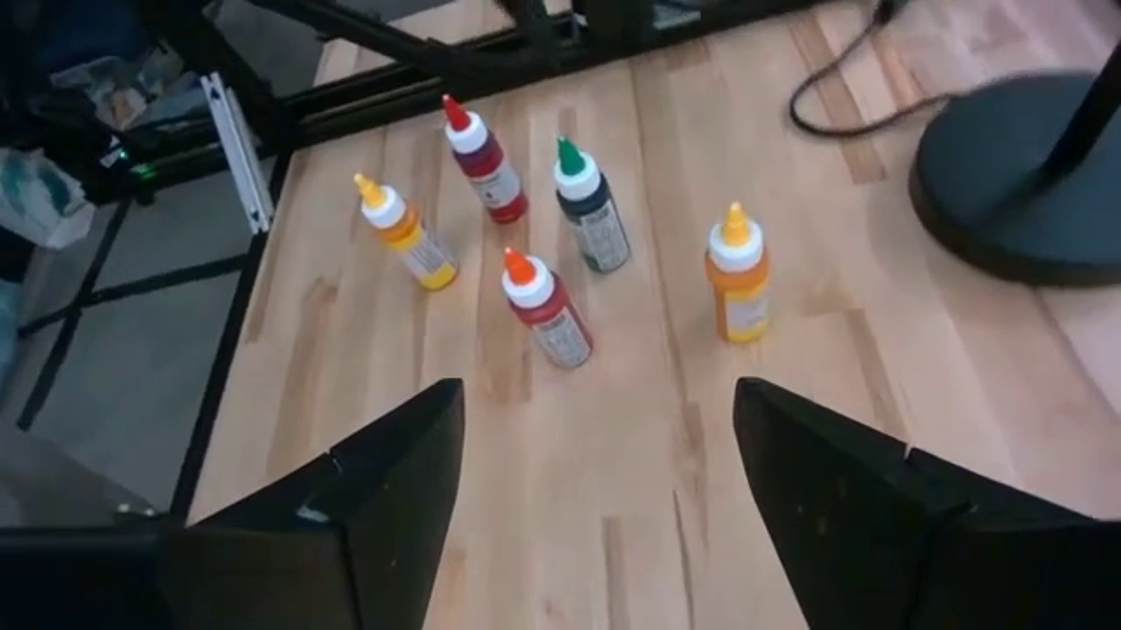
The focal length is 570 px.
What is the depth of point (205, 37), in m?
0.512
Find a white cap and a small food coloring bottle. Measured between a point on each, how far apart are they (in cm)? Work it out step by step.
White cap: pixel (531, 294), depth ≈ 32.3 cm
Small food coloring bottle: pixel (738, 265), depth ≈ 29.8 cm
Gap across the image ≈ 11.0 cm
Depth gap = 32.3 − 29.8 = 2.5 cm
Total distance = √(gap across the image² + depth gap²) = √(11.0² + 2.5²) = 11.3 cm
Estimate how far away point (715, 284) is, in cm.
32.0
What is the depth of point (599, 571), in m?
0.327
